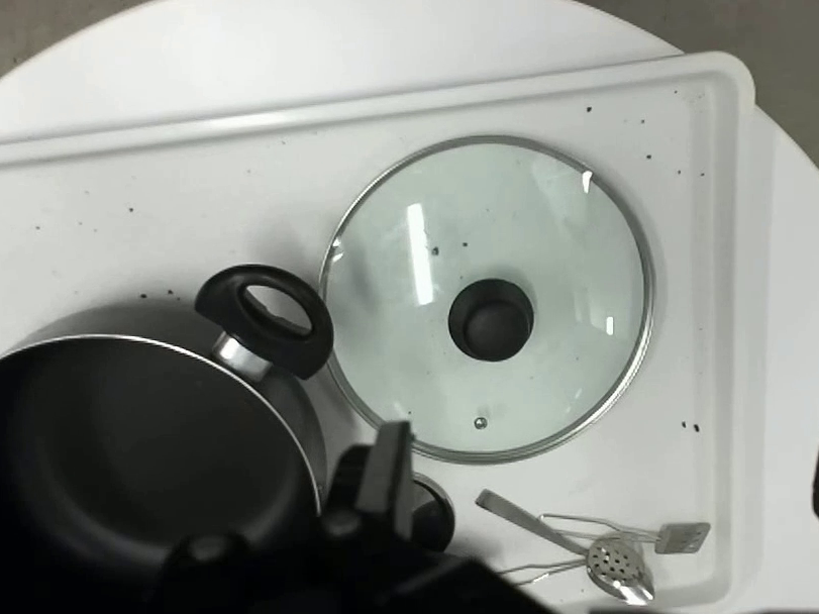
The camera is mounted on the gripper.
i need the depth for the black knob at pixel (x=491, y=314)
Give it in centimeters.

about 52.4cm

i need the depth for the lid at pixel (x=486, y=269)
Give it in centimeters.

about 53.9cm

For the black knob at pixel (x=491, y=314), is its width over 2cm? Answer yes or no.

yes

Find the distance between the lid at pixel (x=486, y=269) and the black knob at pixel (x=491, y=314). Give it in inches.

about 1.5in

